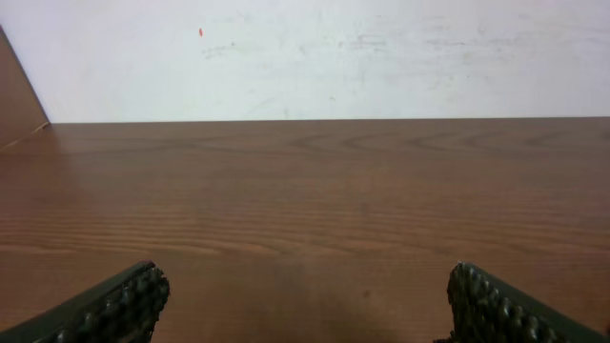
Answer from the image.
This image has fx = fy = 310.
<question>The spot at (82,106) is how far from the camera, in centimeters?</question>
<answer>60.3cm</answer>
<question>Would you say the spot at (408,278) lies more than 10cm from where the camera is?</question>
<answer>yes</answer>
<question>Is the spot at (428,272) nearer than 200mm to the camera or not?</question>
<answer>no</answer>
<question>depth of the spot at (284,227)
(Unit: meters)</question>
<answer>0.356m</answer>
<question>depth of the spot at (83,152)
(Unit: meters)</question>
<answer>0.522m</answer>
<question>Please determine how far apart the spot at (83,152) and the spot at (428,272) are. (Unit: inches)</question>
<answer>22.1in</answer>
